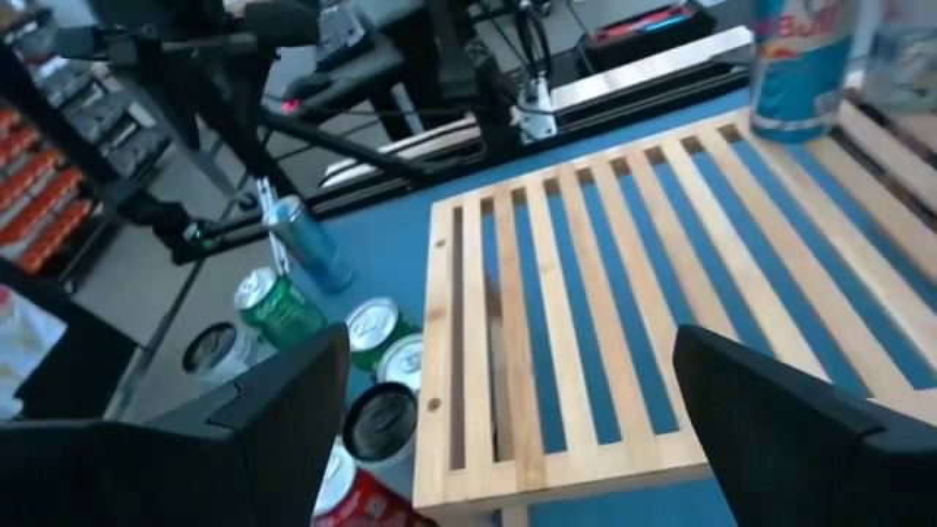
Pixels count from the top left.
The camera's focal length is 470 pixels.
To crop the red Coca-Cola can near (x=356, y=504) out of the photo while keeping the slim blue-and-silver Red Bull can near (x=805, y=28), which edge should you trim from: top or bottom?
Bottom.
In a horizontally flipped copy of this photo, is the slim blue-and-silver Red Bull can near (x=805, y=28) to the right or left of the red Coca-Cola can near (x=356, y=504)?
Left.
If the image were spun half a turn in its own plane, would the red Coca-Cola can near (x=356, y=504) lie to the left or right of the slim blue-and-silver Red Bull can near (x=805, y=28)?
Right.
